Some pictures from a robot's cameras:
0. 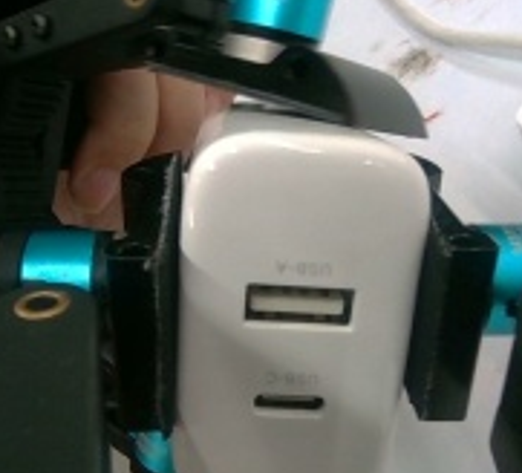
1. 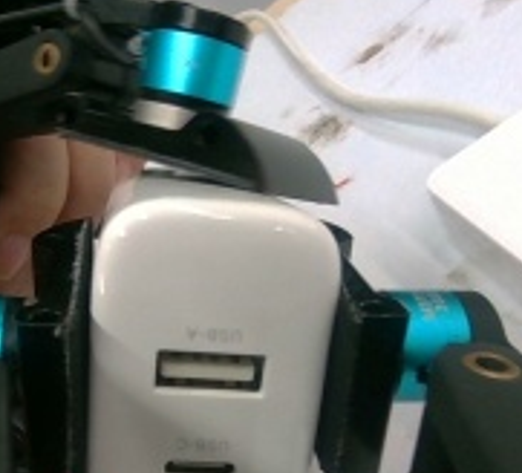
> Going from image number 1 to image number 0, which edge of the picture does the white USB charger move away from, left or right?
left
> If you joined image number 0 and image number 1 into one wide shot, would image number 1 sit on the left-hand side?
no
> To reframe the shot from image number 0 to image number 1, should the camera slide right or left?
right
